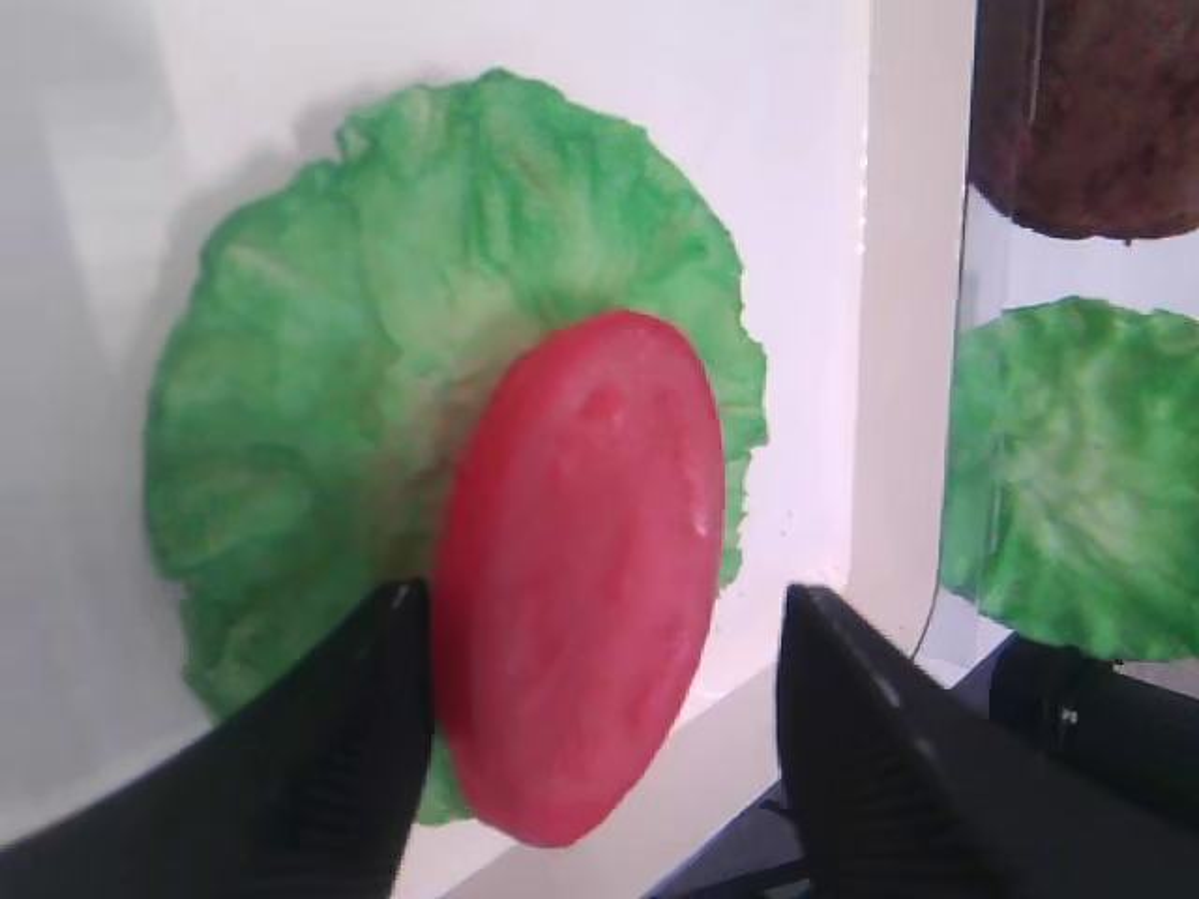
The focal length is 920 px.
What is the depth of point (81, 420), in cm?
12.0
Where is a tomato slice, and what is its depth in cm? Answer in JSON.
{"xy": [585, 564], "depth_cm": 12.8}
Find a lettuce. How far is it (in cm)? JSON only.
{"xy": [377, 358], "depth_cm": 12.9}
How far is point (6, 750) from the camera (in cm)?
12.1
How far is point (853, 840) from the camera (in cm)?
9.2
